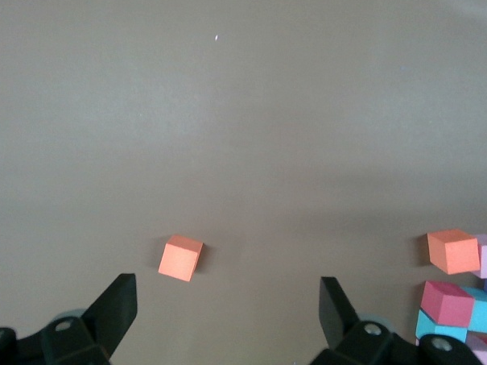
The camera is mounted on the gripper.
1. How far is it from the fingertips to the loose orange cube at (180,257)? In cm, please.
~44.3 centimetres.
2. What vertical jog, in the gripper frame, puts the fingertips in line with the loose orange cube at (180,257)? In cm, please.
Down 12.8 centimetres.
